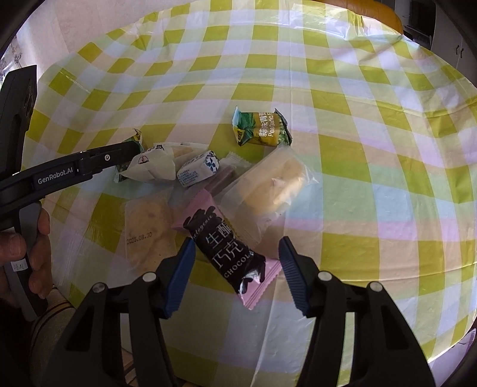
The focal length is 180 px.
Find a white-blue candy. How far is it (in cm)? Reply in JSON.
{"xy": [198, 168], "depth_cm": 13.9}
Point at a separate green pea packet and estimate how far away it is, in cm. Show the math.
Pixel: (262, 129)
Edge pixels: (231, 126), (287, 127)
Size in the image = √((287 − 231)² + (127 − 126)²) = 56 px
Physical size ≈ 5.3 cm
Distance = focal length × physical size / size in the image = 180 × 5.3 / 56 = 17.0 cm
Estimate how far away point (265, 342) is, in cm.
9.5
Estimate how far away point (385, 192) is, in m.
0.140
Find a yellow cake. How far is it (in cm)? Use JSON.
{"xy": [268, 184], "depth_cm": 13.4}
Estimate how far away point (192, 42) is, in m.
0.308
